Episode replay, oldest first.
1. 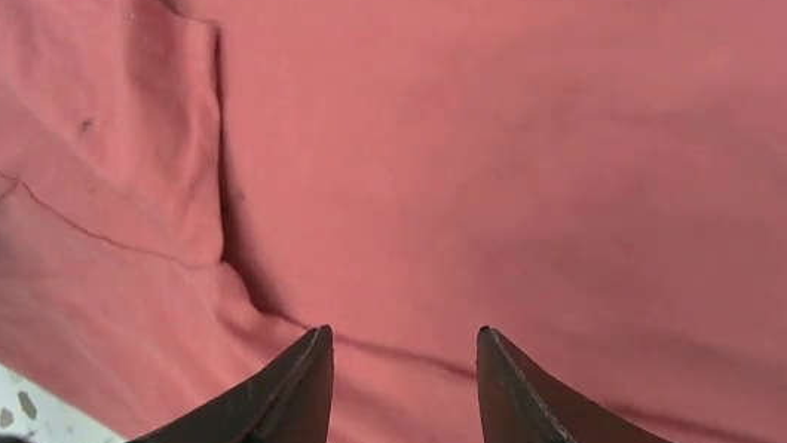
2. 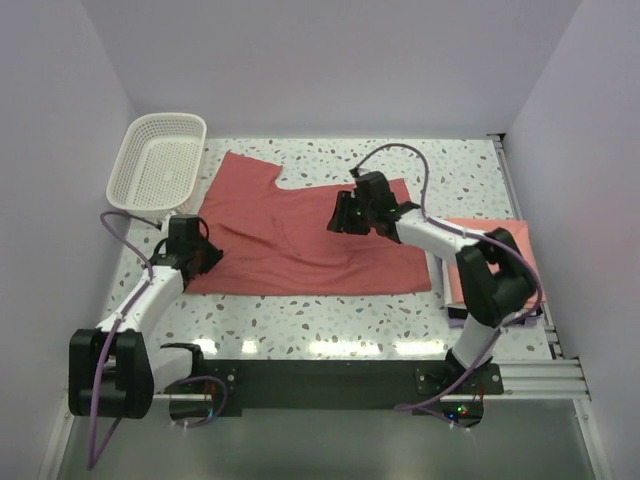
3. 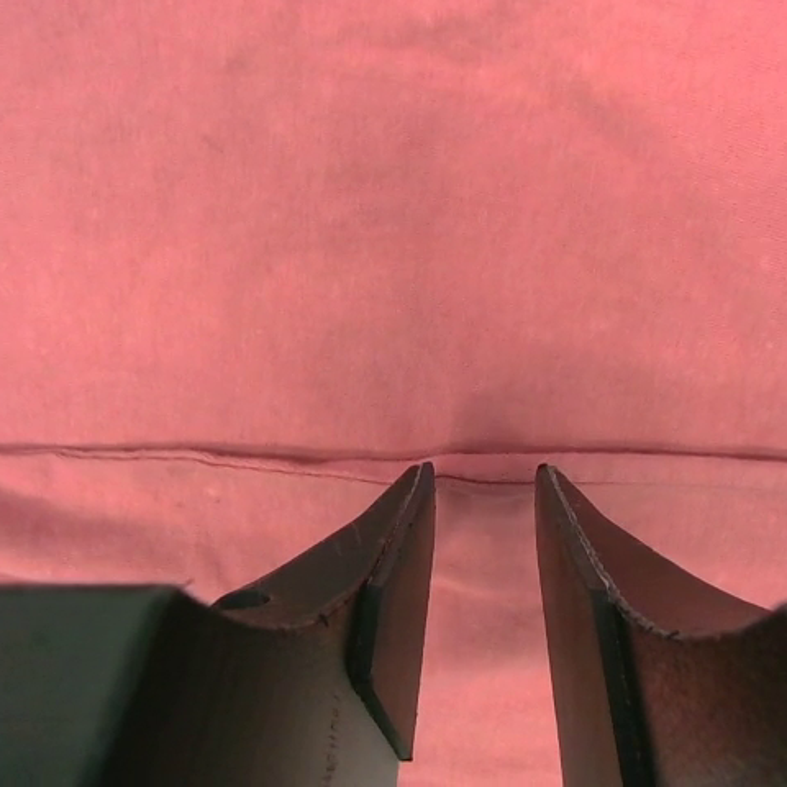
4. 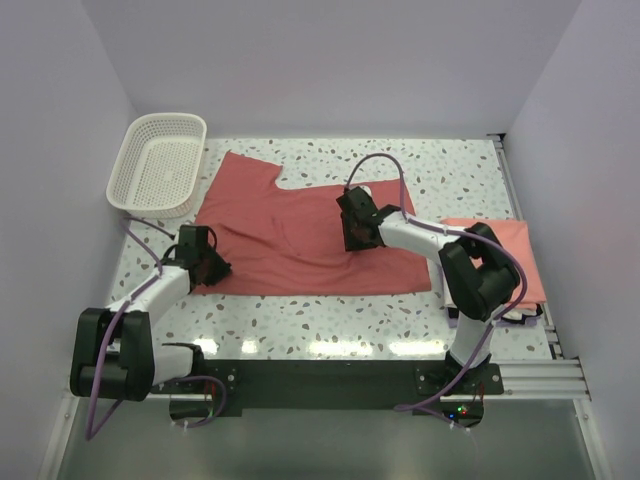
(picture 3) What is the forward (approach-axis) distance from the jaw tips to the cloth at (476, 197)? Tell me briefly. Roughly 1.9 in ahead of the tips.
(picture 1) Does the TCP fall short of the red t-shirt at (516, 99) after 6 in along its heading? No.
